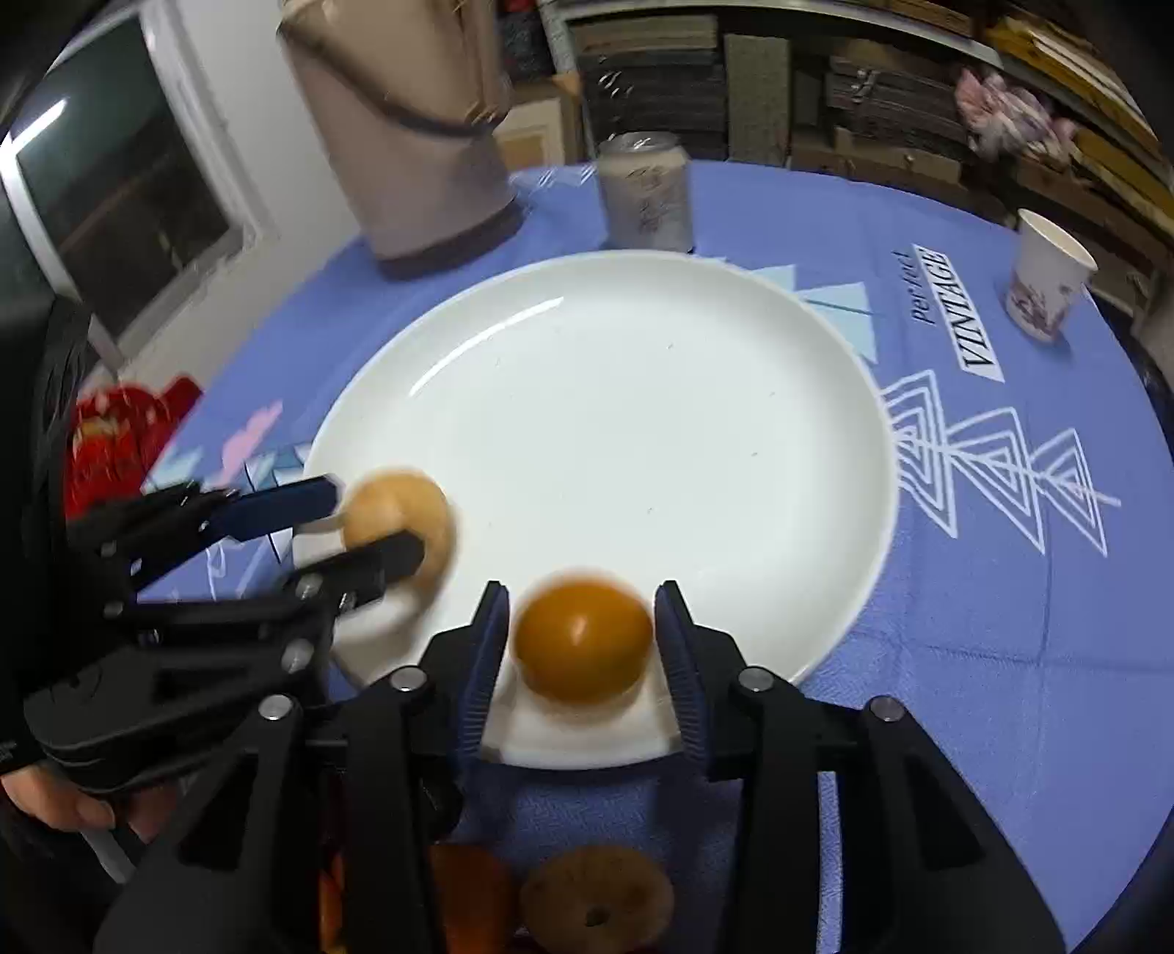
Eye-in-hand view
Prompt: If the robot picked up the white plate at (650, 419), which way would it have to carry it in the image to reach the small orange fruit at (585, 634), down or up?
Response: Down

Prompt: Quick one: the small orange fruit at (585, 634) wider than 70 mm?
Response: No

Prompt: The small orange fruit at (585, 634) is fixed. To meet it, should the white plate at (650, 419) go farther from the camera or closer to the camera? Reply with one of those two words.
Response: Closer

